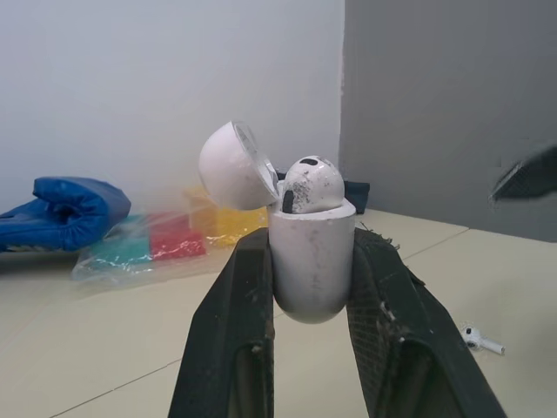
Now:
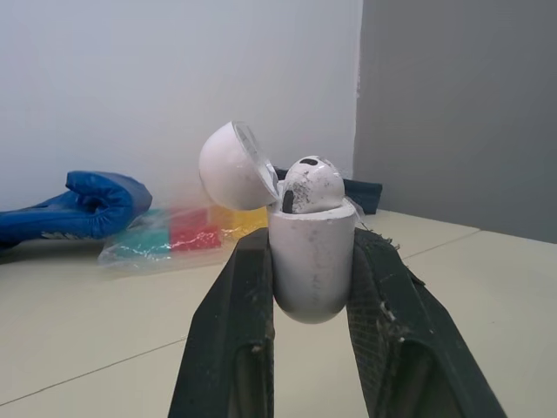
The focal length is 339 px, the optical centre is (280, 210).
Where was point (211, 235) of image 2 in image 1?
[196, 244]
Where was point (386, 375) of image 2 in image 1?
on the gripper
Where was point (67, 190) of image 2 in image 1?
[35, 198]
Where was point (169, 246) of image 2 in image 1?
[150, 257]
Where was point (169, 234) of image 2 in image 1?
[149, 244]
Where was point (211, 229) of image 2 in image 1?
[194, 237]
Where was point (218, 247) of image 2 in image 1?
[203, 256]
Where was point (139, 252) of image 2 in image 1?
[117, 265]
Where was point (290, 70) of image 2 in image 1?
[272, 69]
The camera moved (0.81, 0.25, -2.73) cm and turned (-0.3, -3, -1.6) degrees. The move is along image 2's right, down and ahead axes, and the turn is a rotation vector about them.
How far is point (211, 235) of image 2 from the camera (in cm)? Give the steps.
Same point in image 1: (196, 244)
Lens distortion: small
Without the rotation = (196, 244) rotated by (0.3, 3, 1.6) degrees = (214, 240)
Shift in y = 240 - 235 = 5 px, too small to triangulate
Depth ≈ 48.1 cm
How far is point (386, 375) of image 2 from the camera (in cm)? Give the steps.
Same point in image 1: it moves with the camera, so can't triangulate
Depth ≈ 6.2 cm
